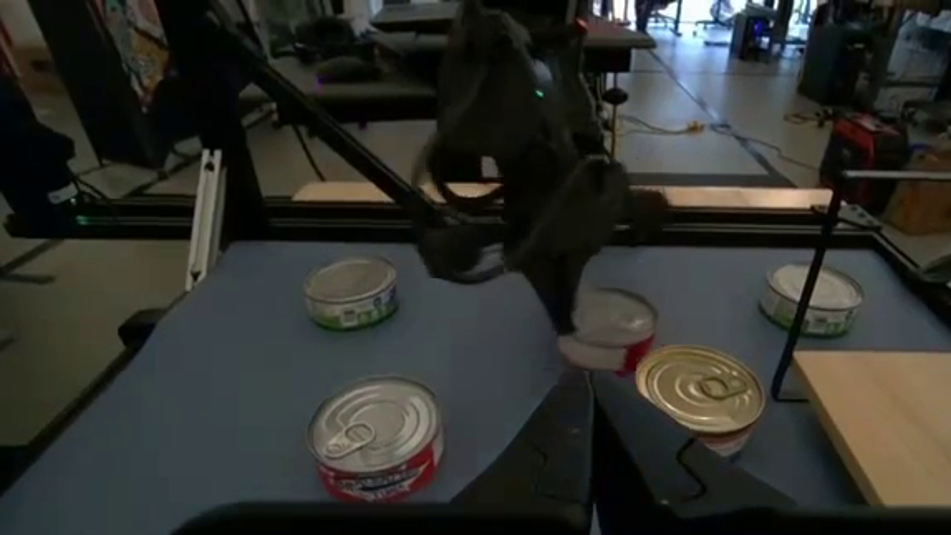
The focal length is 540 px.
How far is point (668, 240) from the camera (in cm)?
64.5
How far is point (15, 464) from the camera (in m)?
0.358
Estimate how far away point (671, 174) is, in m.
3.163
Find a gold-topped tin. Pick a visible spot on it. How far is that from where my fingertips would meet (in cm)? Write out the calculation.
Where the fingertips would meet: pixel (585, 392), depth: about 10.9 cm
Gold-topped tin: pixel (701, 395), depth: about 36.7 cm
Forward = object depth - fingertip depth = 36.7 - 10.9 = 25.8 cm
Right of the fingertips: about 10.5 cm
Down from the fingertips: about 4.6 cm
Straight-line distance = sqrt(forward^2 + right^2 + down^2) = sqrt(25.8^2 + 10.5^2 + 4.6^2) = 28.2 cm
